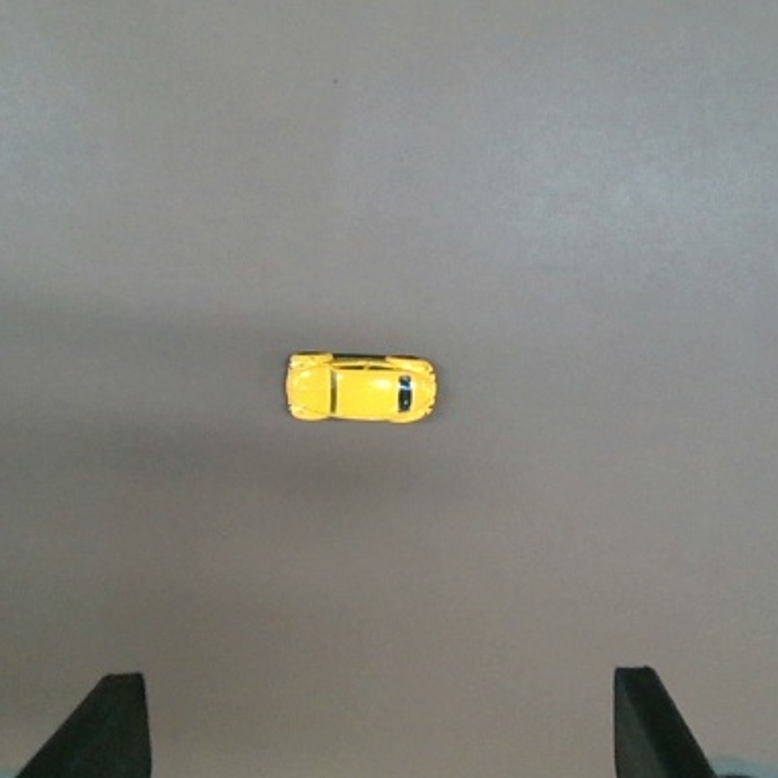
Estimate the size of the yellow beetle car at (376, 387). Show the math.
Actual span ≈ 10.2 cm
Opposite edges: (286, 386), (435, 389)
Span in the image = √((435 - 286)² + (389 - 386)²) = 149 px
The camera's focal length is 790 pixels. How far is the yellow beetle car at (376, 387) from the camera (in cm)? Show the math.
Distance = focal length × actual span / span in the image = 790 × 10.2 / 149 = 54.1 cm
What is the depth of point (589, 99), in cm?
53.5
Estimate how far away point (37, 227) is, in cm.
57.3
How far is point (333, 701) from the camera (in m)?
0.623
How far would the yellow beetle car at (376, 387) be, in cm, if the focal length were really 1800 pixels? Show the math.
Distance = focal length × actual span / span in the image = 1800 × 10.2 / 149 = 123.2 cm
